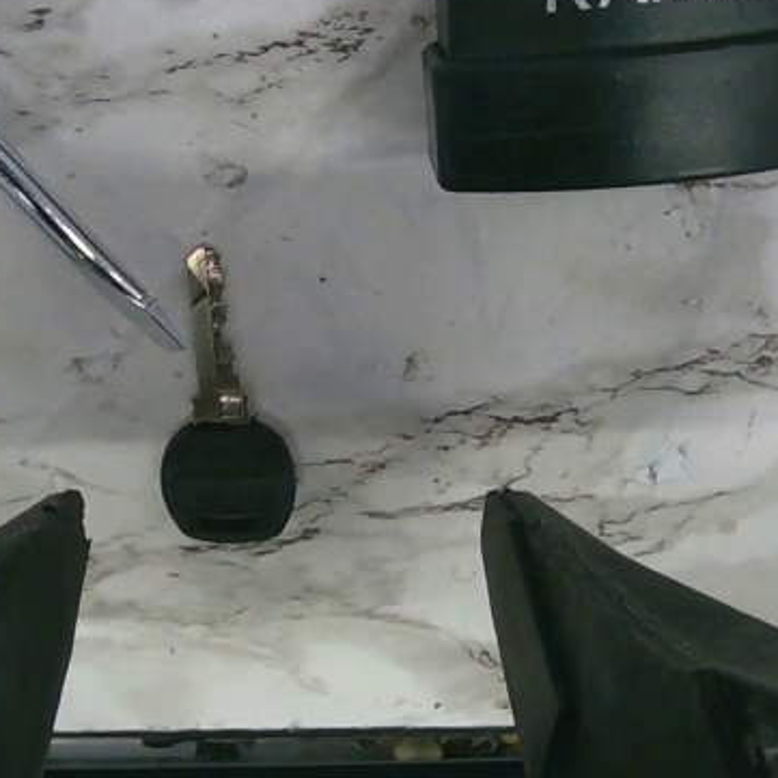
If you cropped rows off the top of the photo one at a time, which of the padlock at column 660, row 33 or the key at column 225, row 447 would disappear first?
the padlock

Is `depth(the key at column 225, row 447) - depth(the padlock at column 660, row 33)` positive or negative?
positive

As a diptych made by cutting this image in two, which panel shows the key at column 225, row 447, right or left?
left

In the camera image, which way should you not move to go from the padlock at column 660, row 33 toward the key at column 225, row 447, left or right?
right

